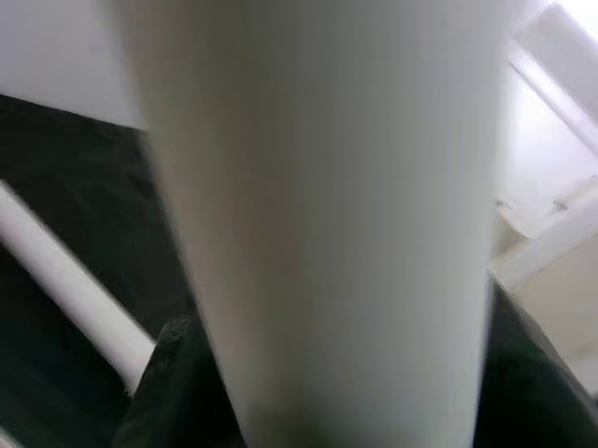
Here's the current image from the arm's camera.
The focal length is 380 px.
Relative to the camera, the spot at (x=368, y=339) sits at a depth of 5.5 centimetres.
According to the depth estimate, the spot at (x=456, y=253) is 5.4 centimetres from the camera.
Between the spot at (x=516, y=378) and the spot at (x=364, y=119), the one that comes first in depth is the spot at (x=364, y=119).
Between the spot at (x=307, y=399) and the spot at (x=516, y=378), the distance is 3.6 centimetres.
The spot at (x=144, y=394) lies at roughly 6.3 centimetres from the camera.
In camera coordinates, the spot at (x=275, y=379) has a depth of 6.1 centimetres.
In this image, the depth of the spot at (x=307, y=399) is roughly 6.0 centimetres.
